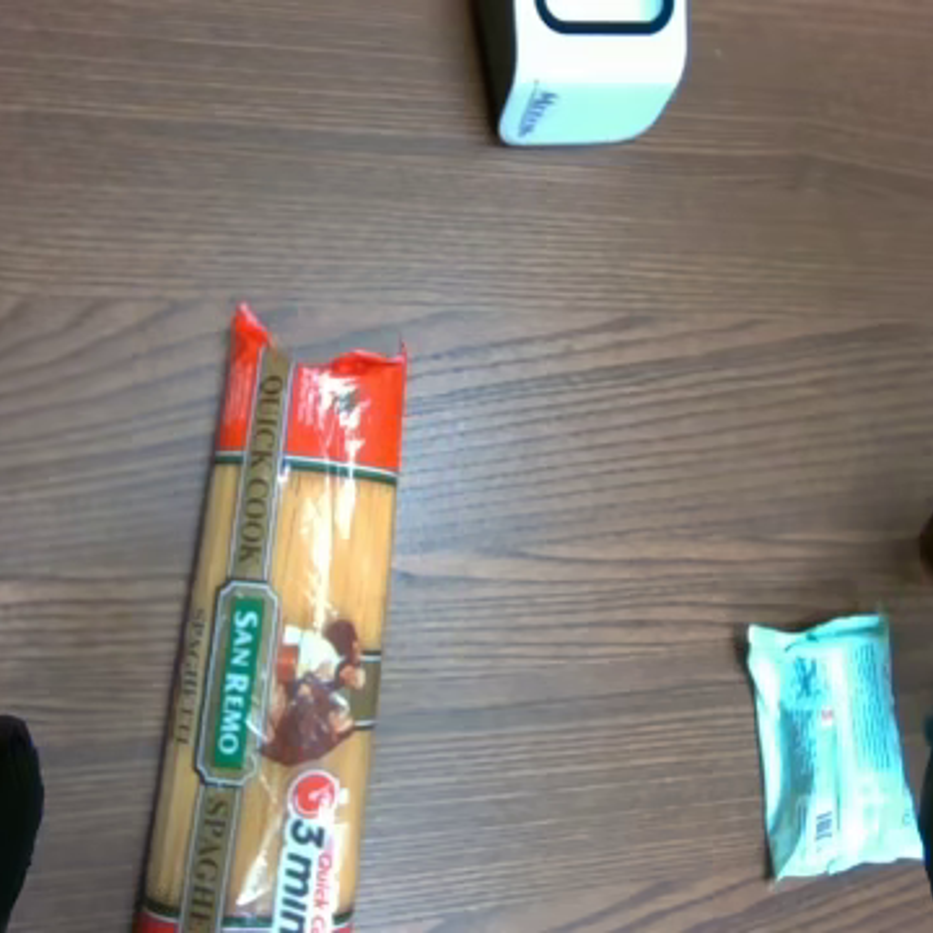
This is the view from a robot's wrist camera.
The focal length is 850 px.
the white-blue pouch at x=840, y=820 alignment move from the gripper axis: 189 mm to the right, 274 mm down.
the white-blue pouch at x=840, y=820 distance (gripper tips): 406 mm.
